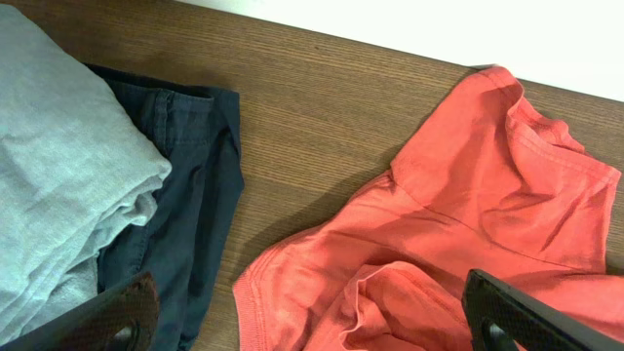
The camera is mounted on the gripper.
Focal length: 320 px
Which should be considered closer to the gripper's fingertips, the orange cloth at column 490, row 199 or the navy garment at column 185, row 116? The navy garment.
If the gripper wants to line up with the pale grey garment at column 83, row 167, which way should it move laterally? Left.
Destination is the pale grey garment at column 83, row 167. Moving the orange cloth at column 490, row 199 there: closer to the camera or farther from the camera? Closer.
